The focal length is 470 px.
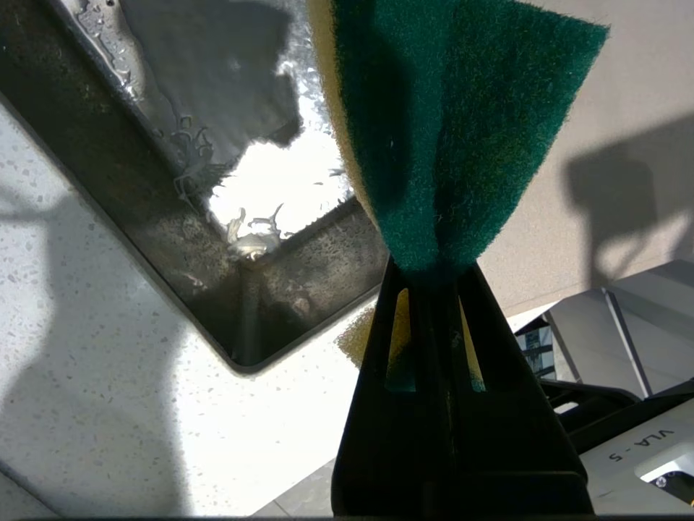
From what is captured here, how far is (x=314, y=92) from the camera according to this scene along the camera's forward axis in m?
0.522

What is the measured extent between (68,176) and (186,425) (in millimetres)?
185

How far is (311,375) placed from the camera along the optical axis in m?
0.356

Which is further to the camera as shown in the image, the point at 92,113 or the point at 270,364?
the point at 92,113

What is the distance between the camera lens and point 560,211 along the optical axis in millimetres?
360

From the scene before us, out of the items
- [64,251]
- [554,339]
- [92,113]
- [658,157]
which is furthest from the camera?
[554,339]

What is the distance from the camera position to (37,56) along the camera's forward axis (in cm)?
45.0

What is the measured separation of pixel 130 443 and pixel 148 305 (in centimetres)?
10.5

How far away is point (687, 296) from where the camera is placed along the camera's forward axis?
65.9 centimetres

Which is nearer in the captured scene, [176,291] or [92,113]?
[176,291]

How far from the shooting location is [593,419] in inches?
19.35

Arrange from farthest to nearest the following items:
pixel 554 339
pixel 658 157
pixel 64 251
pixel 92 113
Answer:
pixel 554 339 → pixel 92 113 → pixel 658 157 → pixel 64 251

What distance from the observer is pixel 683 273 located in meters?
0.639

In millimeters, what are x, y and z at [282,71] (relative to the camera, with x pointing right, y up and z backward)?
(-68, 201, -511)

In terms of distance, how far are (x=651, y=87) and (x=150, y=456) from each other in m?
0.472

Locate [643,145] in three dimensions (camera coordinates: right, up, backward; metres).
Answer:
(0.240, 0.093, -0.359)

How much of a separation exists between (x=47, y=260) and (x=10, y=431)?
12.1 cm

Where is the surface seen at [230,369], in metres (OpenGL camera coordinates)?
(-0.082, -0.078, -0.344)

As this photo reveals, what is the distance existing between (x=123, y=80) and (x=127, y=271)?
25.9 centimetres

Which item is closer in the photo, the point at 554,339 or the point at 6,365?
the point at 6,365

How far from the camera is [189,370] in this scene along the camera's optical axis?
1.110 ft

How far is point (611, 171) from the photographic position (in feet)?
1.181

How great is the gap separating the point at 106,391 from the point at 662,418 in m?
0.466
